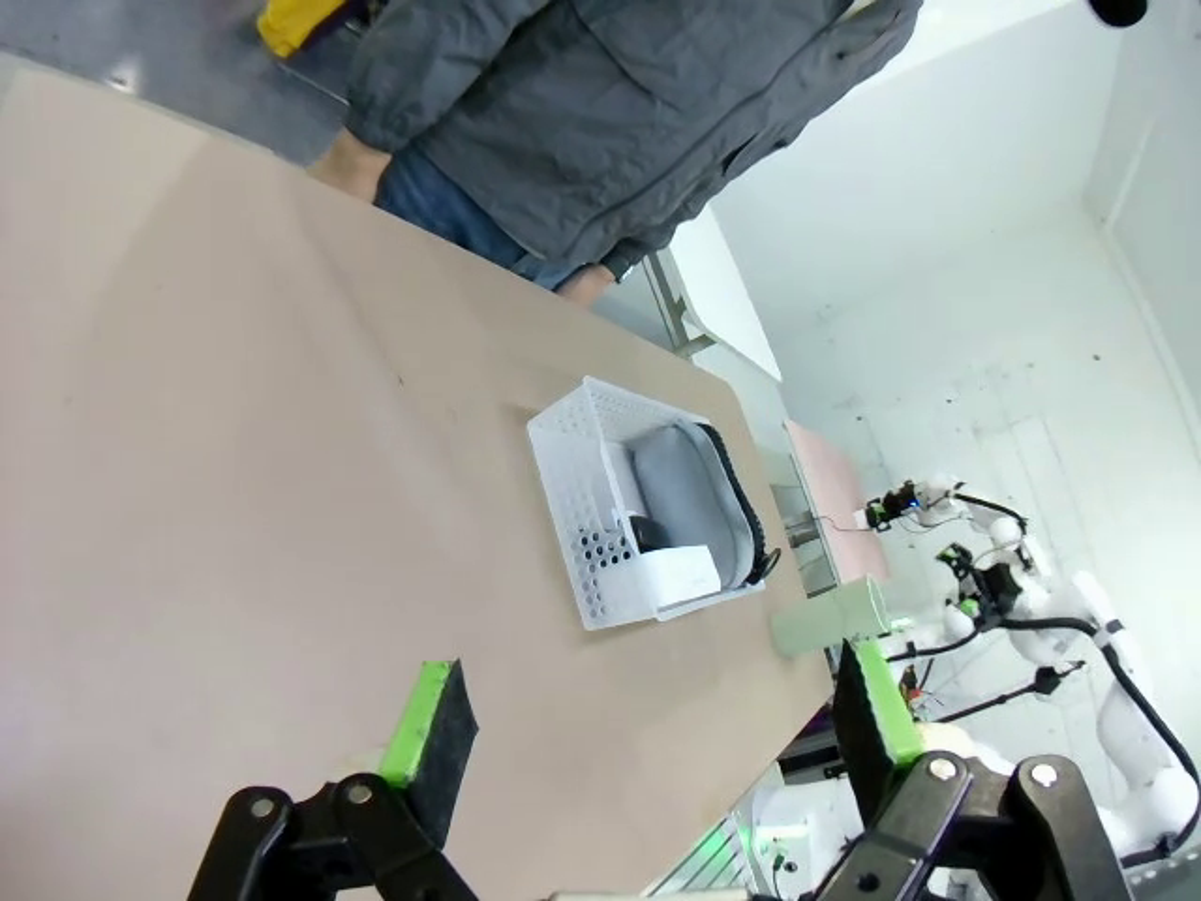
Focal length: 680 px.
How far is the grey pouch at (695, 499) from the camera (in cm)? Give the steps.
Physical span ~ 18.5 cm
Edge pixels: (660, 430), (740, 585)
Apparent span = sqrt((740 - 660)**2 + (585 - 430)**2) = 174 px
Depth = focal length * physical span / apparent span = 680 * 18.5 / 174 = 72.3 cm
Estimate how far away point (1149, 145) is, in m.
1.882
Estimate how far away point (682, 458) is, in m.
0.724
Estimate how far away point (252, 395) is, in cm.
36.5
